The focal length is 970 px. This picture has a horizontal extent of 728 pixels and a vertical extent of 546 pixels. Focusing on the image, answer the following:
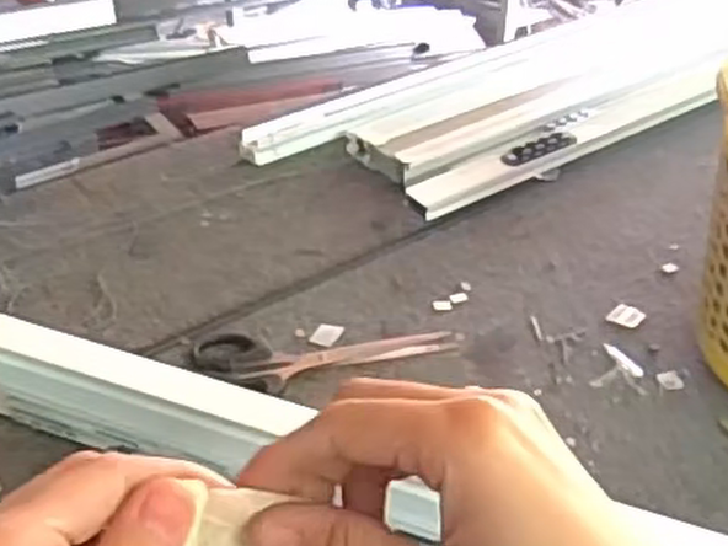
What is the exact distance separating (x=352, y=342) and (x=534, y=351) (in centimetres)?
12.3

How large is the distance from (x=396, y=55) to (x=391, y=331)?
1380 millimetres

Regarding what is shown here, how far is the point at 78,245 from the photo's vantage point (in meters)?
0.75

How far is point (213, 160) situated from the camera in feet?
2.88

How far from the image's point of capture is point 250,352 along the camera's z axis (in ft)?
2.11

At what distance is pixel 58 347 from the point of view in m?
0.57

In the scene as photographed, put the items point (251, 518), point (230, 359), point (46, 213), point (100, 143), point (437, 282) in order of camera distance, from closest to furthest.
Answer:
point (251, 518) < point (230, 359) < point (437, 282) < point (46, 213) < point (100, 143)

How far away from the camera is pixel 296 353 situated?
64.6cm

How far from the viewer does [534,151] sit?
32.04 inches

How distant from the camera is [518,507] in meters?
0.22

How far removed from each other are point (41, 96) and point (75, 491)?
138.6 centimetres

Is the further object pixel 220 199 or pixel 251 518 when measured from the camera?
pixel 220 199

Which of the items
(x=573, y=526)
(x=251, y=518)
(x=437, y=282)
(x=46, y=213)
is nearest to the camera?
(x=573, y=526)

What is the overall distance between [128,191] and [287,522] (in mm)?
615

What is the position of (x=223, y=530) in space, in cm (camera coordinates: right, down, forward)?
(-3.7, 6.7, 25.3)

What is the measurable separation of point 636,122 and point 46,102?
97.7cm

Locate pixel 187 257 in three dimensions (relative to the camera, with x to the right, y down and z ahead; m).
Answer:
(-0.135, -0.012, 0.746)

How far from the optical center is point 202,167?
86.6 centimetres

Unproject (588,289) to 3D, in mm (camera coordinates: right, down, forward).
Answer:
(165, 12, 708)

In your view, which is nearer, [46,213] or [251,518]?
[251,518]

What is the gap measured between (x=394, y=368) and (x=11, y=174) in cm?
92.4

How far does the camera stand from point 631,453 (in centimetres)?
57.2
